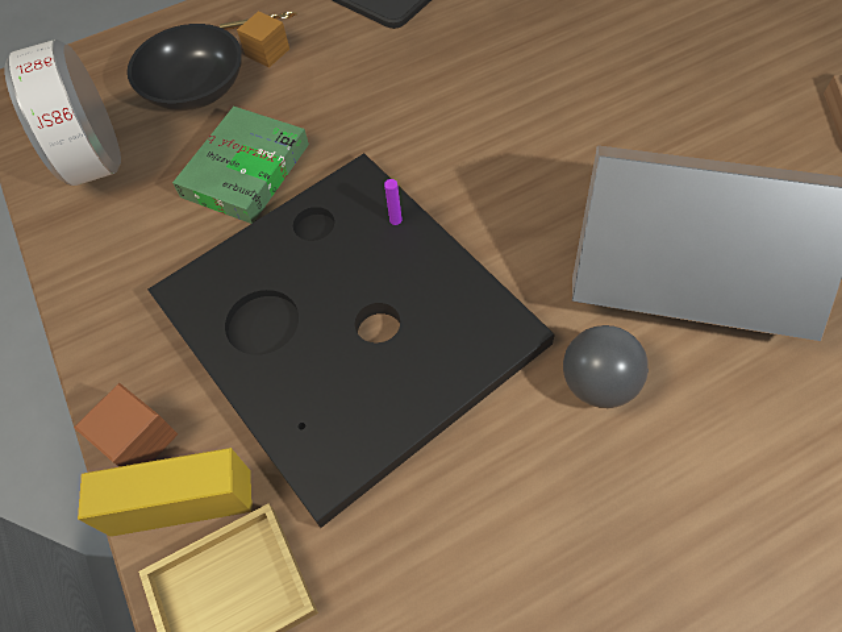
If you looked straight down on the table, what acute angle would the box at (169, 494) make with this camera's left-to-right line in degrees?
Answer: About 9 degrees.
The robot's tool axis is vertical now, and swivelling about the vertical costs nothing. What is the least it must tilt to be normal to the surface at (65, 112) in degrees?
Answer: About 50 degrees.
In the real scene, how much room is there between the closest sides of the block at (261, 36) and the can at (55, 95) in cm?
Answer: About 10.6 cm.
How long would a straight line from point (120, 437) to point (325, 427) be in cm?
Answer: About 10.1 cm.
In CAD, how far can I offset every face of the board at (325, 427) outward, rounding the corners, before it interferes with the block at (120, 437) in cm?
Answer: About 3.1 cm.
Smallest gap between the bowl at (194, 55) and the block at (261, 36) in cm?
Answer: About 0.5 cm.
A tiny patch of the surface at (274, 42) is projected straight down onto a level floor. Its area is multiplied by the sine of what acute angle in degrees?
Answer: About 0 degrees.
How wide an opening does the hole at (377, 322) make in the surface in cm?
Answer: About 2.6 cm.
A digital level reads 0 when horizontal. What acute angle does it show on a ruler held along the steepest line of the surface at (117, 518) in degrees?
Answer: About 89 degrees.
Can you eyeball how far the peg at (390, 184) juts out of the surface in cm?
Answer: About 3.3 cm.
